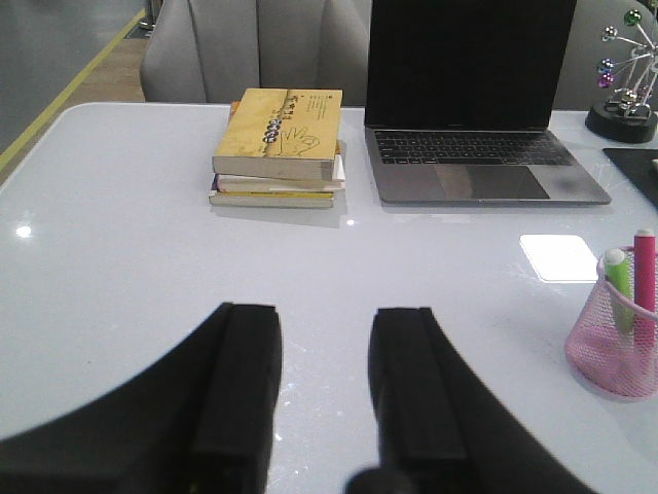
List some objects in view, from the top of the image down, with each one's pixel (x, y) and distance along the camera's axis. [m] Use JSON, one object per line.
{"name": "gray chair", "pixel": [198, 50], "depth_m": 1.036}
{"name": "silver laptop", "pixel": [461, 94], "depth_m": 0.784}
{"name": "decorative ball ornament", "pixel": [626, 114], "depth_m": 0.818}
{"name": "yellow book", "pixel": [275, 133], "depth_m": 0.641}
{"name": "yellow book", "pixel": [255, 199], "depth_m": 0.616}
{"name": "green marker", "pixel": [616, 262], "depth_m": 0.386}
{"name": "pink mesh pen holder", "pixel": [612, 341], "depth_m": 0.411}

